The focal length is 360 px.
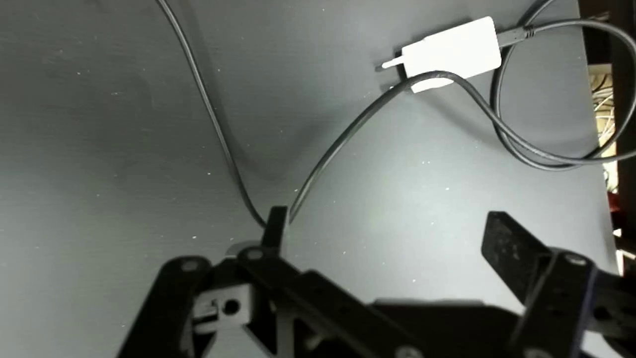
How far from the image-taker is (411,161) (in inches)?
12.21

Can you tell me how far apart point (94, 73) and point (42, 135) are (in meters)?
0.07

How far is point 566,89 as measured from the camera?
303 millimetres

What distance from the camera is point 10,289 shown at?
31.0cm

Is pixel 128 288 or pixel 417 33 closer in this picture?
pixel 417 33

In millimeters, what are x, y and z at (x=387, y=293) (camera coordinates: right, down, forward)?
(62, 103, 334)

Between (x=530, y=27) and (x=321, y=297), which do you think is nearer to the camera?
(x=321, y=297)

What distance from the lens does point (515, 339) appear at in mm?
73

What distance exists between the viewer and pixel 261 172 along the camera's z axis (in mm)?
304

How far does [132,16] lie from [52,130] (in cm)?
10.9

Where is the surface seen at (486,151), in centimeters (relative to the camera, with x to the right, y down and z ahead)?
(14.3, -2.5, 31.2)

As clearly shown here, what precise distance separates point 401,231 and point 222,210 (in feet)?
0.51

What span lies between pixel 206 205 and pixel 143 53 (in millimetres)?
128

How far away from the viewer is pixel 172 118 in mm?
290

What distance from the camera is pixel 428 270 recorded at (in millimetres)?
331

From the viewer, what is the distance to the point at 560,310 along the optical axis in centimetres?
8.5

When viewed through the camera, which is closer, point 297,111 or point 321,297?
point 321,297
